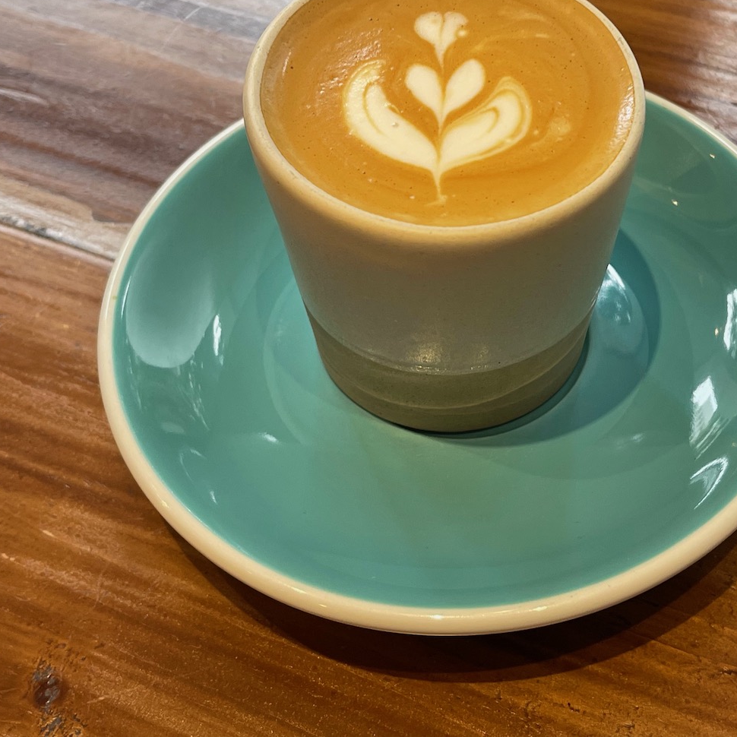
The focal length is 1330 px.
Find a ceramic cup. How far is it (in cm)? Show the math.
Location: (442, 278)
Endpoints: (248, 134), (576, 356)
Size in the image = sqrt((576 - 248)^2 + (356 - 134)^2) = 396 px
Physical size ≈ 7.7 cm
Depth = focal length * physical size / size in the image = 1330 * 7.7 / 396 = 25.9 cm
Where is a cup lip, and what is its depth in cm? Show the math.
Location: (406, 228)
Endpoints: (245, 115), (638, 142)
Size in the image = sqrt((638 - 245)^2 + (142 - 115)^2) = 394 px
Physical size ≈ 7.4 cm
Depth = focal length * physical size / size in the image = 1330 * 7.4 / 394 = 25.0 cm
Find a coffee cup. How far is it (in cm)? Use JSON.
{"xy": [446, 178], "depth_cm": 25.9}
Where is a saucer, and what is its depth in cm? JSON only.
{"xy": [474, 495], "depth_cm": 27.5}
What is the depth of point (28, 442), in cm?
29.5
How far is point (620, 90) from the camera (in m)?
0.27
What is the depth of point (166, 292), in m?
0.30
